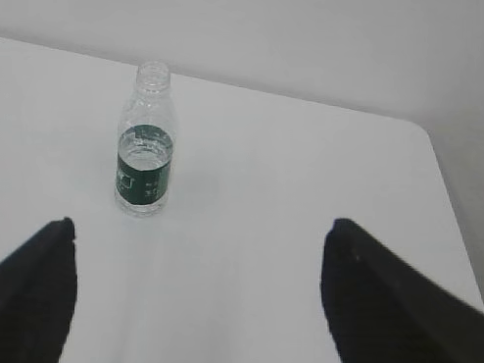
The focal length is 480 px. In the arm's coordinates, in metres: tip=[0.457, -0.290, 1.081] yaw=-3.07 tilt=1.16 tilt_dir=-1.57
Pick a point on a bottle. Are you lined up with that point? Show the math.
Bottle: at (146, 143)
Where the gripper would land if lowered vertically: below the picture
Gap right in the picture ≈ -0.002 m
Gap up in the picture ≈ 0.232 m
Picture right, in the arm's axes = (cos(yaw), sin(yaw)) = (cos(-3.07), sin(-3.07)) = (-0.997, -0.072)
Picture up, in the arm's axes = (-sin(yaw), cos(yaw)) = (0.072, -0.997)
Move = gap right * picture right + gap up * picture up = -0.002 * (-0.997, -0.072) + 0.232 * (0.072, -0.997) = (0.019, -0.231) m
Target = tip + move = (0.457, -0.290) + (0.019, -0.231) = (0.476, -0.521) m
Distance to move = sqrt(0.019^2 + (-0.231)^2) = 0.232 m
Lined up (within 0.02 m)? 0.232 >= 0.02, so no
